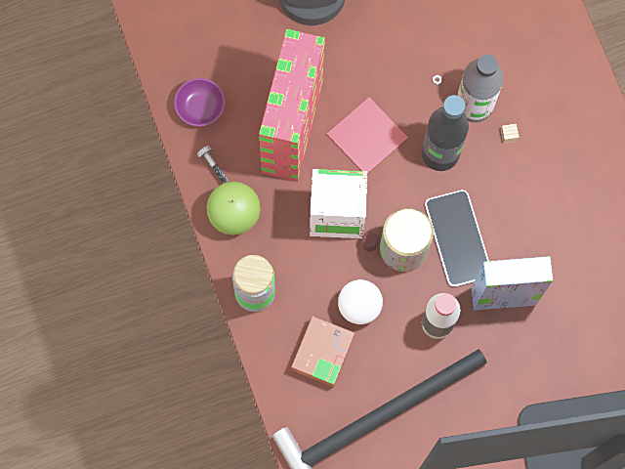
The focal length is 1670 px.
1. Planning a pinch grasp: is the ball narrower than the 0.1m finger gap? Yes or no?
yes
2. Say the depth of the bottle at [440, 316].
2.41m
3. I'd like the distance from the camera to the ball.
2.47m
4. Length of the straight line joining the cylinder at [369, 241] and the bottle at [440, 316]?
0.19m
5. dist the box at [291, 105] to the ball at [359, 302]?
0.31m
